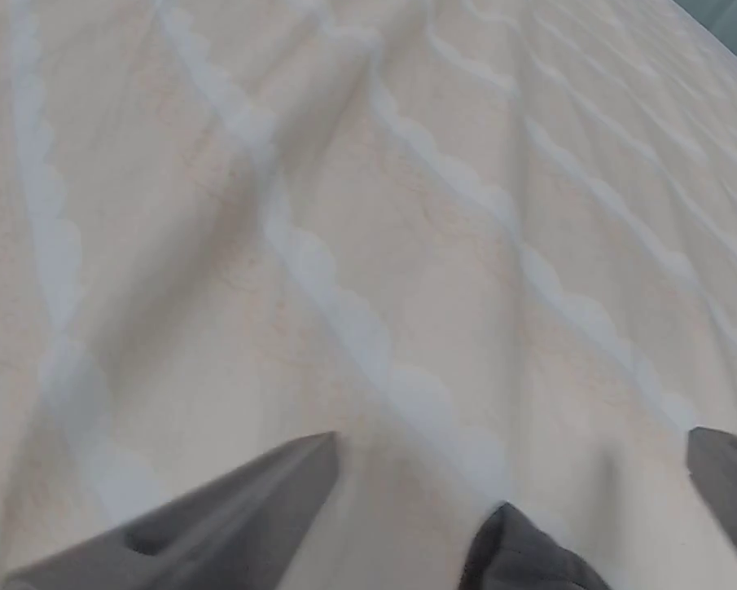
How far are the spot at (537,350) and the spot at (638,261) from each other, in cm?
The distance is about 8.3 cm.
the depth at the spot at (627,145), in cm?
Approximately 22.0 cm.
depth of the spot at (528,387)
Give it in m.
Somewhere near 0.129 m.
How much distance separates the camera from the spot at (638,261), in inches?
About 6.7 in from the camera.
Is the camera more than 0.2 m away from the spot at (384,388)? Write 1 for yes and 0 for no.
0
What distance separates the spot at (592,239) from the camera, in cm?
About 16.9 cm.
